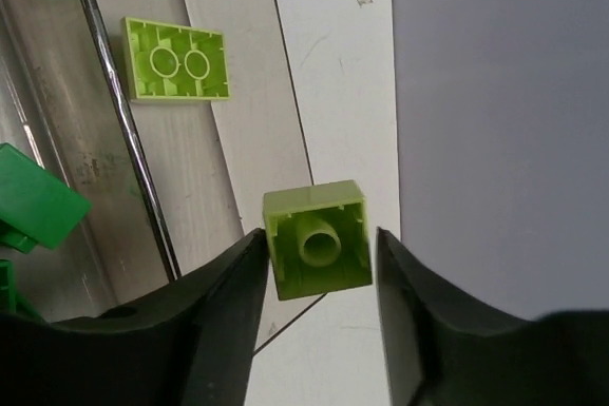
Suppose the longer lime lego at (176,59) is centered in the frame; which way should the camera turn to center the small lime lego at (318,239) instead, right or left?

right

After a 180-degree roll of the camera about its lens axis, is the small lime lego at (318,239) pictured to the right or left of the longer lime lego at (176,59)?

left

